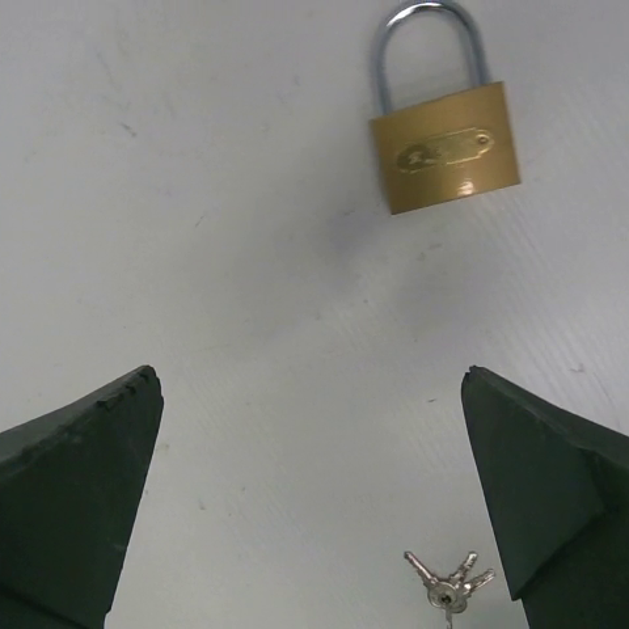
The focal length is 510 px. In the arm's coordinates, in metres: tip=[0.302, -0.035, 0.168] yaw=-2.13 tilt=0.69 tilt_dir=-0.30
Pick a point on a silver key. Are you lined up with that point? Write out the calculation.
Silver key: pixel (448, 595)
Going straight down, the gripper lands at: (369, 293)
Gap right in the image ≈ 0.056 m
Gap up in the image ≈ -0.195 m
Image right, in the arm's axes = (cos(yaw), sin(yaw)) = (cos(-2.13), sin(-2.13)) = (-0.531, -0.848)
Image up, in the arm's axes = (-sin(yaw), cos(yaw)) = (0.848, -0.531)
Move = gap right × image right + gap up × image up = 0.056 × (-0.531, -0.848) + (-0.195) × (0.848, -0.531) = (-0.195, 0.056) m
Target = tip + move = (0.302, -0.035) + (-0.195, 0.056) = (0.107, 0.021) m
Length of the move = √((-0.195)² + 0.056²) = 0.203 m
Lined up (within 0.02 m)? 0.203 ≥ 0.02, so no
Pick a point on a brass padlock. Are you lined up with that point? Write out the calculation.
Brass padlock: pixel (444, 150)
Going straight down, the gripper lands at: (369, 293)
Gap right in the image ≈ 0.038 m
Gap up in the image ≈ 0.077 m
Image right, in the arm's axes = (cos(yaw), sin(yaw)) = (cos(-2.13), sin(-2.13)) = (-0.531, -0.848)
Image up, in the arm's axes = (-sin(yaw), cos(yaw)) = (0.848, -0.531)
Move = gap right × image right + gap up × image up = 0.038 × (-0.531, -0.848) + 0.077 × (0.848, -0.531) = (0.045, -0.073) m
Target = tip + move = (0.302, -0.035) + (0.045, -0.073) = (0.347, -0.108) m
Length of the move = √(0.045² + (-0.073)²) = 0.086 m
Lined up (within 0.02 m)? 0.086 ≥ 0.02, so no
